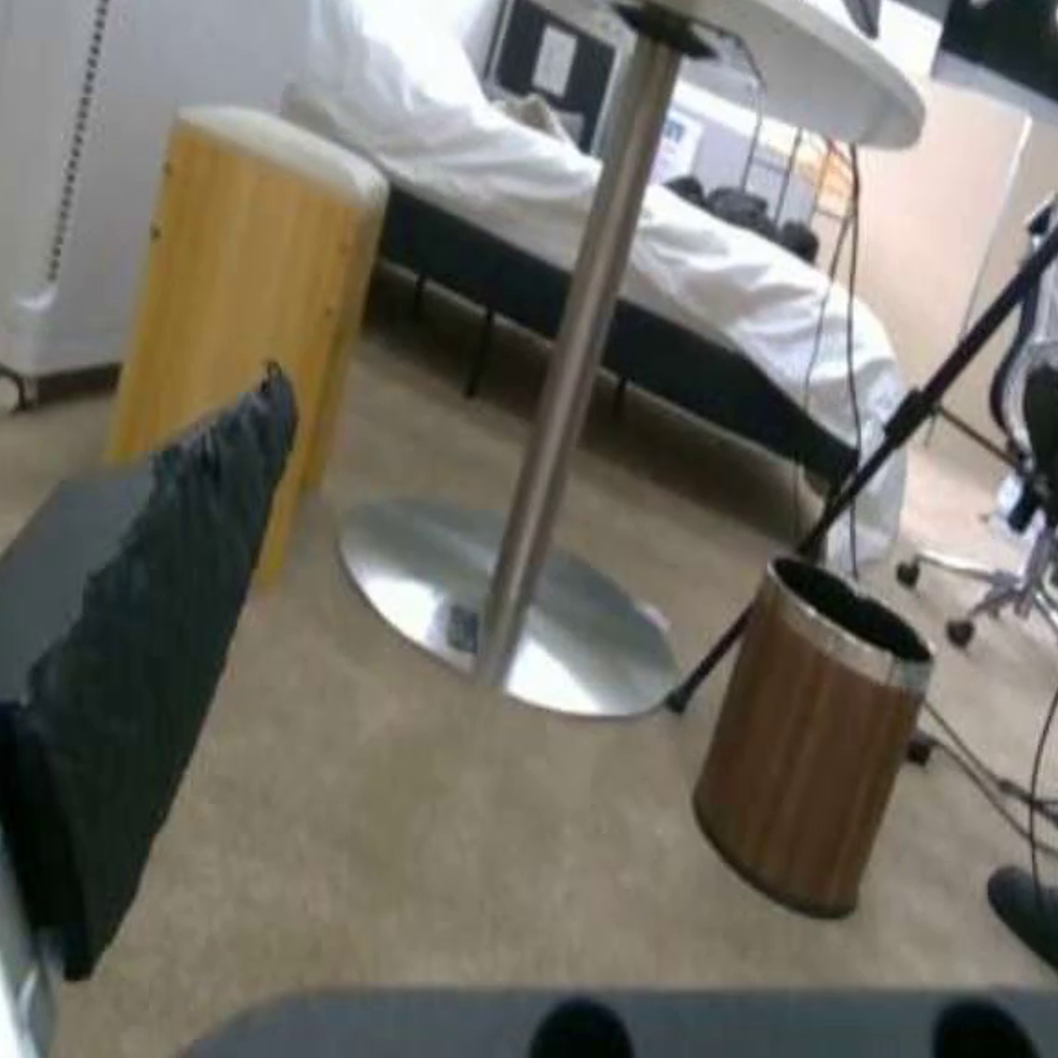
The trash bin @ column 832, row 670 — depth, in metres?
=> About 0.967 m.
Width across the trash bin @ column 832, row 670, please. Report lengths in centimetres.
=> I'd estimate 20.1 cm.
